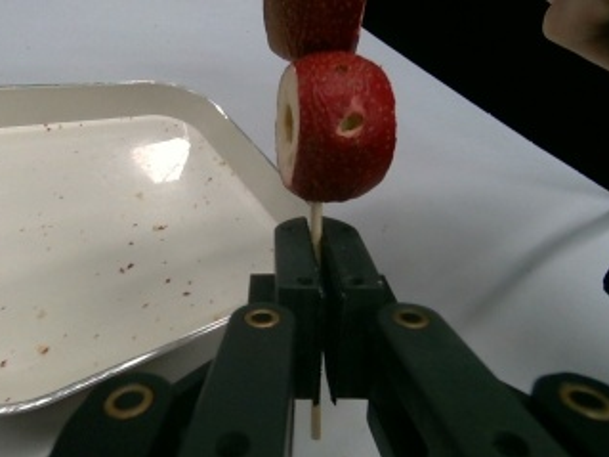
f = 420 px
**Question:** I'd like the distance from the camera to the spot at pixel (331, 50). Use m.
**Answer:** ~0.086 m

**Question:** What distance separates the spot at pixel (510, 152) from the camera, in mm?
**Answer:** ~382 mm

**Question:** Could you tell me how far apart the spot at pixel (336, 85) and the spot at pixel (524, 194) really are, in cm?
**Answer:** ~29.9 cm

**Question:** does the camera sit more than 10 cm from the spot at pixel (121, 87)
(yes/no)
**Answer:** yes

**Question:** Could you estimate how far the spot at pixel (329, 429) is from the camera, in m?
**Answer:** ~0.139 m

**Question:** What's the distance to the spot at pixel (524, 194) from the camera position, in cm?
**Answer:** ~32.8 cm

